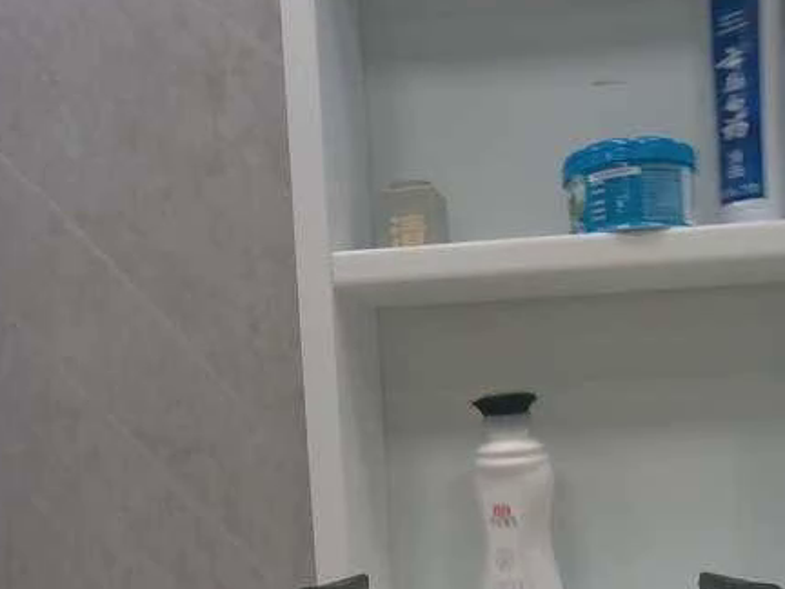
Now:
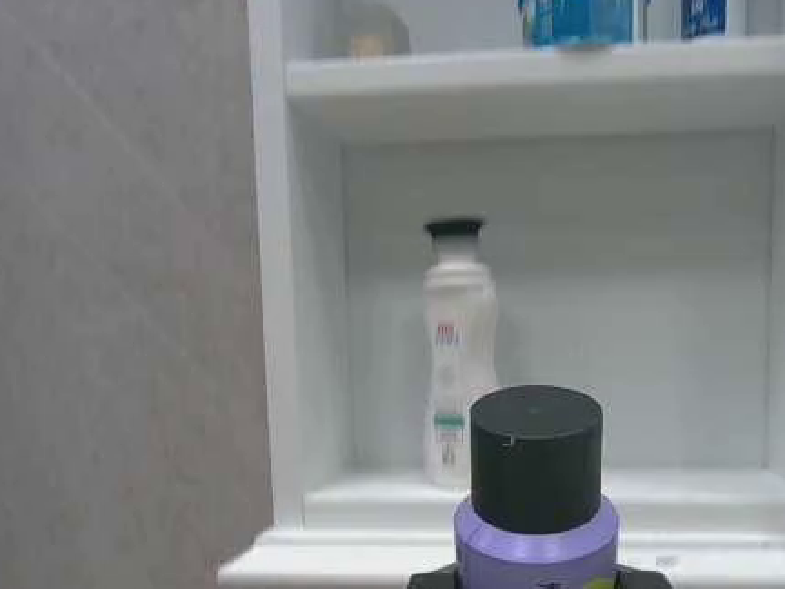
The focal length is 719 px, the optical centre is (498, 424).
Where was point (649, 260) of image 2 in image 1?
[697, 415]
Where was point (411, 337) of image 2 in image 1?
[454, 499]
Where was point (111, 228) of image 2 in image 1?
[137, 393]
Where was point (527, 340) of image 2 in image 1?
[575, 499]
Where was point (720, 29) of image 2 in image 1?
[761, 197]
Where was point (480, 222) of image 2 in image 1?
[532, 397]
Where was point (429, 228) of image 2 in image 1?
[479, 404]
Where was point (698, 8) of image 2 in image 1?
[736, 174]
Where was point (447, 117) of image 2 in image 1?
[492, 289]
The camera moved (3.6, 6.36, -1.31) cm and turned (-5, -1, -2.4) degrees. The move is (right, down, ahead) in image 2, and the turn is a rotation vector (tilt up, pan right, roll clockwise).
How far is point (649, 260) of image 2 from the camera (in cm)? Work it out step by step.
Match in image 1: (697, 415)
Lens distortion: small
Without the rotation = (697, 415) rotated by (5, 1, 2.4) degrees = (713, 361)
Parallax in y = 361 - 260 = 101 px
Pixels from centre = 361 - 424 = -63 px
Depth = (focal length × move down - pixels from centre × move ahead) / parallax = (719 × 6.36 - (-63) × (-1.31)) / 101 = (4572.84 - 82.53) / 101 = 4490.31 / 101 = 44.5 cm
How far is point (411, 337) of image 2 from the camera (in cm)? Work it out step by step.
Match in image 1: (454, 499)
Lens distortion: small
Without the rotation = (454, 499) rotated by (5, 1, 2.4) degrees = (465, 434)
Parallax in y = 434 - 337 = 97 px
Pixels from centre = 434 - 424 = 10 px
Depth = (focal length × move down - pixels from centre × move ahead) / parallax = (719 × 6.36 - 10 × (-1.31)) / 97 = (4572.84 - (-13.1)) / 97 = 4585.94 / 97 = 47.3 cm
